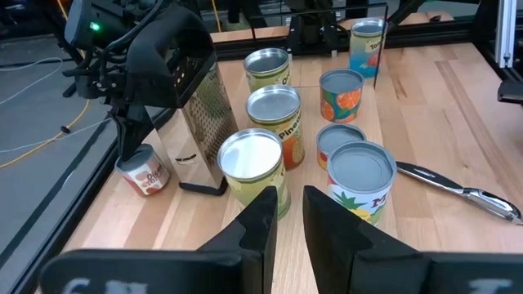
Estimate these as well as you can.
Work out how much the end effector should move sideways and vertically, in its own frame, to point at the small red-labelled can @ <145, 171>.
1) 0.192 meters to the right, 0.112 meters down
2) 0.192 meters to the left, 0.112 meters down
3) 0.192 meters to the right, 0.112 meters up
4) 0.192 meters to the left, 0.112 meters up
2
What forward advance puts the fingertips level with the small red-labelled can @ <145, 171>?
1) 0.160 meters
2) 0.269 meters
2
